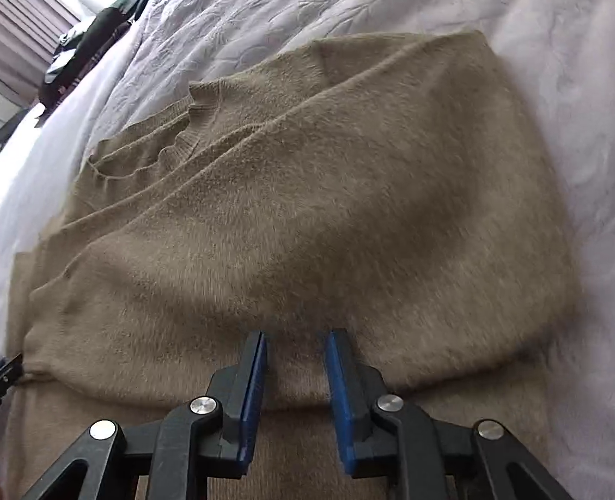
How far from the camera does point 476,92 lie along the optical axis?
0.393 feet

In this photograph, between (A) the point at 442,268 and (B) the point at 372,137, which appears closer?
(A) the point at 442,268

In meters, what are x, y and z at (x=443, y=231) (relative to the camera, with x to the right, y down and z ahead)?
(0.045, -0.006, 0.106)

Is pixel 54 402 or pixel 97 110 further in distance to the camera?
pixel 97 110

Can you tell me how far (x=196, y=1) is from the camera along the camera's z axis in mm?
354

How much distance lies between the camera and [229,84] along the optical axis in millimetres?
207

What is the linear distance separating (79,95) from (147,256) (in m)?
0.535

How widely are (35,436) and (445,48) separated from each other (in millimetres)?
377

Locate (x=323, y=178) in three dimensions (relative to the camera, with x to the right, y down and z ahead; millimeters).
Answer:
(7, -28, 131)

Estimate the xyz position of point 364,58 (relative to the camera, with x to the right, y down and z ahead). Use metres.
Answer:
(0.032, -0.105, 0.161)

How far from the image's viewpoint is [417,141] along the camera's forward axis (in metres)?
0.122

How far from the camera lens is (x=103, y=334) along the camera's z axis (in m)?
0.163

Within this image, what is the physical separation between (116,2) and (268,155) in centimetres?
85.2

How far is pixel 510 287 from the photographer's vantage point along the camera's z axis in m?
0.086

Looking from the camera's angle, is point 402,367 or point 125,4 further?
point 125,4

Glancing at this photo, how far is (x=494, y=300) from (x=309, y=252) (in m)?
0.065

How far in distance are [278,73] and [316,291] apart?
0.146 m

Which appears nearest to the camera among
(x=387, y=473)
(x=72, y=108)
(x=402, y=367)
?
(x=387, y=473)

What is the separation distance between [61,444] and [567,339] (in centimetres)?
27.0

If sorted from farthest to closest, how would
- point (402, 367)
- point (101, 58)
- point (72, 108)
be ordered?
point (101, 58)
point (72, 108)
point (402, 367)

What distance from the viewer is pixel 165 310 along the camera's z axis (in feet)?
0.465

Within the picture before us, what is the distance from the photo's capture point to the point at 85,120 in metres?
0.381

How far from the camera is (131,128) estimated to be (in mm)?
250
